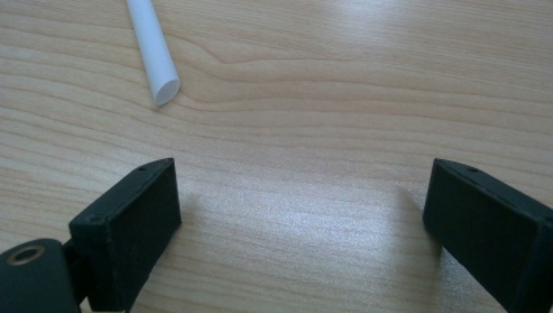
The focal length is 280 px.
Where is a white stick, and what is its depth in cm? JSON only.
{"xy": [163, 80], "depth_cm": 11.7}
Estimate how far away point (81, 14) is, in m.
0.152
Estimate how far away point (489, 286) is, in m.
0.064
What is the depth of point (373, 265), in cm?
9.3
